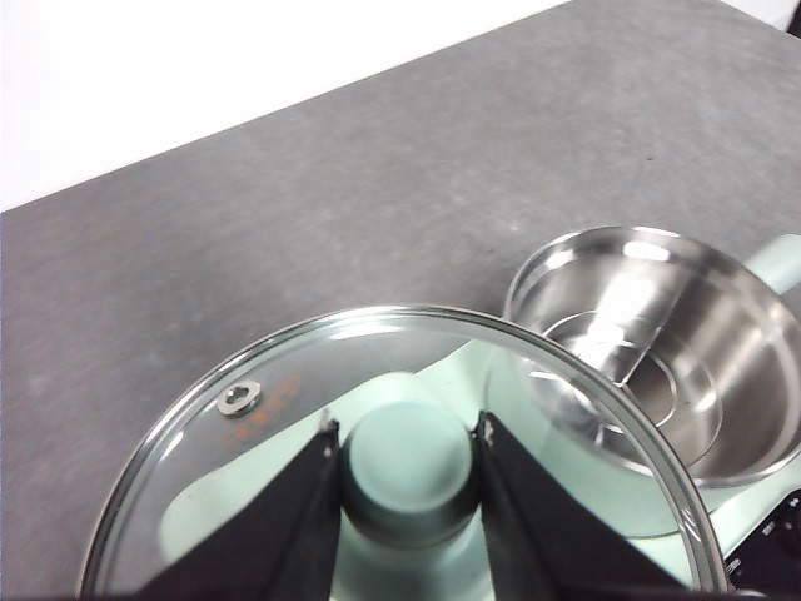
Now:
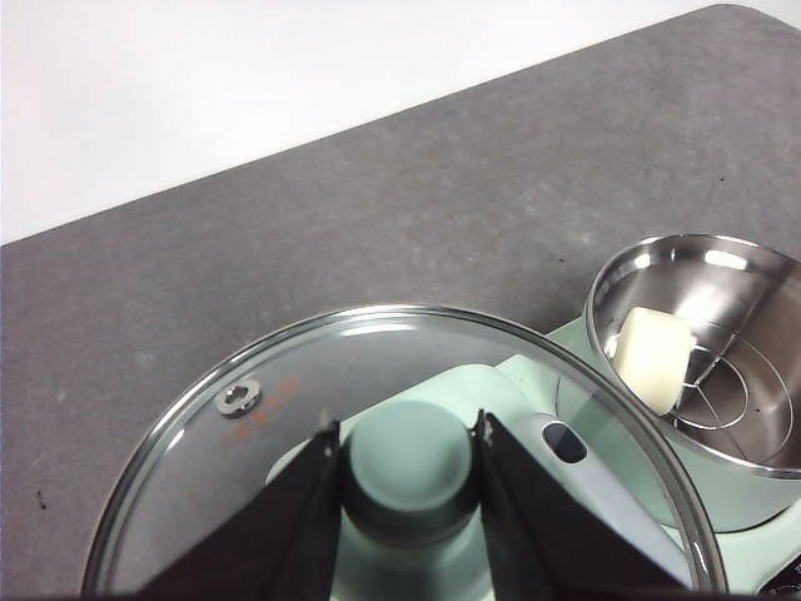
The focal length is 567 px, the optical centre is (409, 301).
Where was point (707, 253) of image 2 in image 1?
[627, 246]
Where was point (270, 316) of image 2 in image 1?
[178, 328]
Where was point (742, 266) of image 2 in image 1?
[664, 257]
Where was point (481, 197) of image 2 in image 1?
[406, 186]
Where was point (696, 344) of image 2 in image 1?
[623, 339]
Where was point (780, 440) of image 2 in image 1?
[710, 437]
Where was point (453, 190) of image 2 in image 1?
[376, 180]
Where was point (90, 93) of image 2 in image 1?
out of view
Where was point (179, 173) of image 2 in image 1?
[72, 172]
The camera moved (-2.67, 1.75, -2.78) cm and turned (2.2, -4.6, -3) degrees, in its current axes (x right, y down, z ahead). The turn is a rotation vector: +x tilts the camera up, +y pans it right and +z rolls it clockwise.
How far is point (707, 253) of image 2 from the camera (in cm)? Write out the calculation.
Match in image 1: (627, 246)
Lens distortion: small
Corrected for the turn = (627, 246) rotated by (-2.2, 4.6, 3) degrees = (682, 279)
Disparity in y = 279 - 253 = 26 px
Pixels from centre = 279 - 301 = -22 px
Depth = (focal length · move down - pixels from centre · move ahead) / disparity = (567 · 1.75 - (-22) · (-2.78)) / 26 = (992.25 - 61.16) / 26 = 931.09 / 26 = 35.8 cm
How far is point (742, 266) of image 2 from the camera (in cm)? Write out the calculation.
Match in image 1: (664, 257)
Lens distortion: small
Corrected for the turn = (664, 257) rotated by (-2.2, 4.6, 3) degrees = (722, 293)
Disparity in y = 293 - 266 = 27 px
Pixels from centre = 293 - 301 = -8 px
Depth = (focal length · move down - pixels from centre · move ahead) / disparity = (567 · 1.75 - (-8) · (-2.78)) / 27 = (992.25 - 22.24) / 27 = 970.01 / 27 = 35.9 cm
